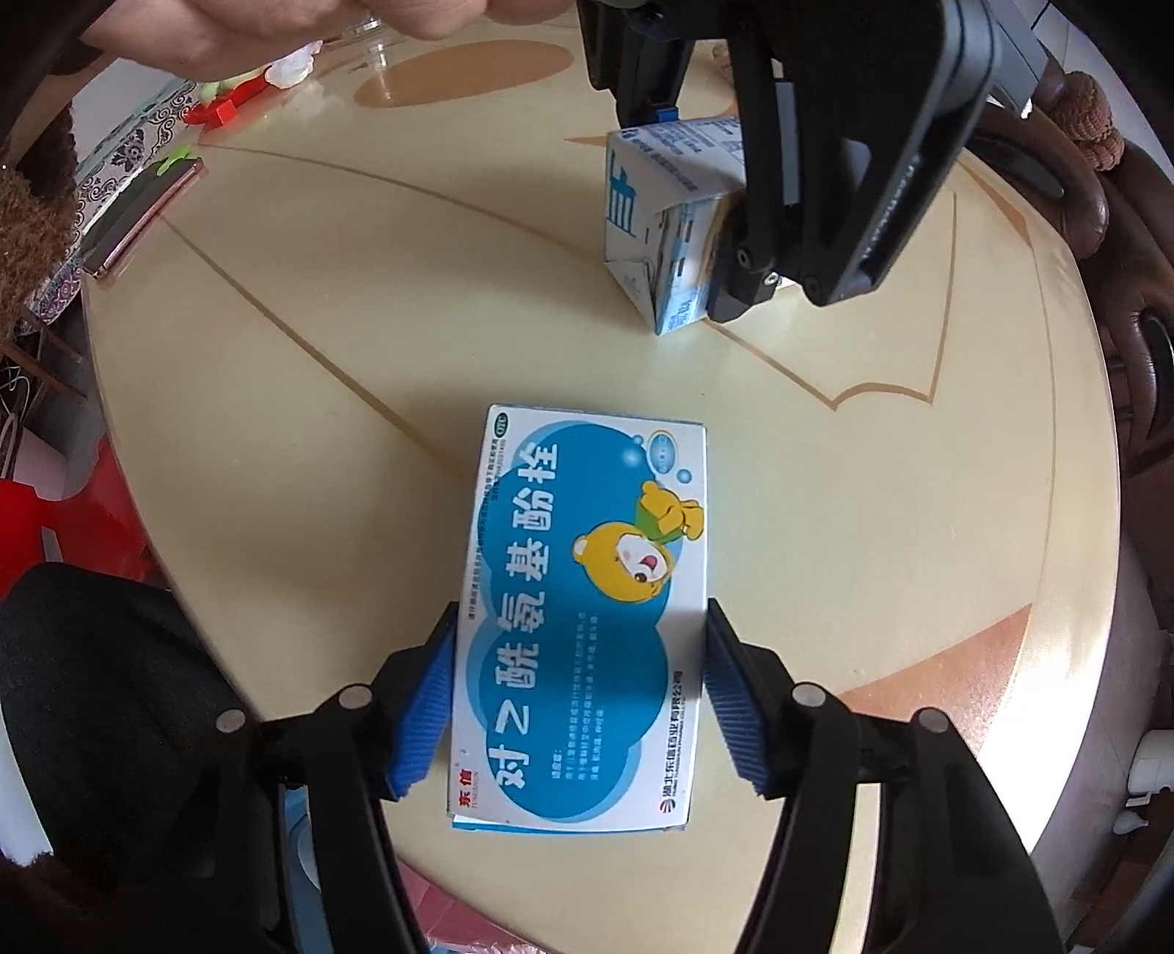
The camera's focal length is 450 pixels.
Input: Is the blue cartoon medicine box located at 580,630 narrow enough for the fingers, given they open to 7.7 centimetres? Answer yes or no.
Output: yes
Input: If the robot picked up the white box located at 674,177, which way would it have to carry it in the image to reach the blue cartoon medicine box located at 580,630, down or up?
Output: down
